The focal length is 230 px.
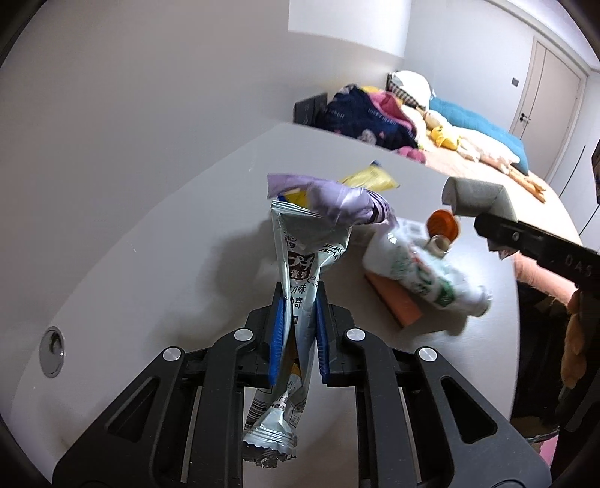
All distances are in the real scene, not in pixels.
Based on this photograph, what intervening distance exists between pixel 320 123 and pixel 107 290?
58.5 centimetres

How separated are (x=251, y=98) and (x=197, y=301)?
33.6 centimetres

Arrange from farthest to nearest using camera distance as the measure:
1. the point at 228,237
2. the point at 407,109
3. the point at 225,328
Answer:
1. the point at 407,109
2. the point at 228,237
3. the point at 225,328

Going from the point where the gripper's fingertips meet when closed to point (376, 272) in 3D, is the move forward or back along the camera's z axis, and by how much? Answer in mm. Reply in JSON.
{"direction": "forward", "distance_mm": 54}

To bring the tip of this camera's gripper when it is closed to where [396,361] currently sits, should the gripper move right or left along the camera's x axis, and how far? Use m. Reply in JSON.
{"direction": "right", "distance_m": 0.033}

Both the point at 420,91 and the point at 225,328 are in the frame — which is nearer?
the point at 225,328

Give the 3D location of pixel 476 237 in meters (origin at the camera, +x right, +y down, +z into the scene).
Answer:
(0.253, -0.001, 0.265)

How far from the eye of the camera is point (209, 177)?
31.9 cm

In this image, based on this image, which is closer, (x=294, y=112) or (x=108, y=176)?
(x=108, y=176)

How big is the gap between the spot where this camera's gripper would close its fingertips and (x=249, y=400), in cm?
9.2

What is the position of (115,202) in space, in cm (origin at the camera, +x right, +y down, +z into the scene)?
(-22.0, -4.3, 20.6)

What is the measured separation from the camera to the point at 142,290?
0.190m

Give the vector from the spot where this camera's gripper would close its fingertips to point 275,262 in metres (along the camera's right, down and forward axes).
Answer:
(-0.025, -0.012, 0.095)

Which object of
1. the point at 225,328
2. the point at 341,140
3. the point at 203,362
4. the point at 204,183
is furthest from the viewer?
the point at 341,140

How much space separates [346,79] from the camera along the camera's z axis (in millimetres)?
673

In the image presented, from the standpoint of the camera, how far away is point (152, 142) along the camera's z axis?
8.67 inches

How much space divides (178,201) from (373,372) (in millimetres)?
306

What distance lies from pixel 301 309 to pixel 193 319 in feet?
0.416

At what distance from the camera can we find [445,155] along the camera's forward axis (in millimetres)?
1075

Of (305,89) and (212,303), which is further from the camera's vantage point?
(305,89)

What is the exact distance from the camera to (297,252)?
0.114 meters

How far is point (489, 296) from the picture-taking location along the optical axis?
0.539 feet

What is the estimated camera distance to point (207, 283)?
0.204 metres

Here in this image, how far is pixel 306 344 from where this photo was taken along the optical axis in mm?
97

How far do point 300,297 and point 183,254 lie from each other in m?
0.173

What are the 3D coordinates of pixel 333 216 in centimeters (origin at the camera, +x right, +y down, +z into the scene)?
(1.6, -1.1, 11.4)

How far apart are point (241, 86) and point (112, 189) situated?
9.86 inches
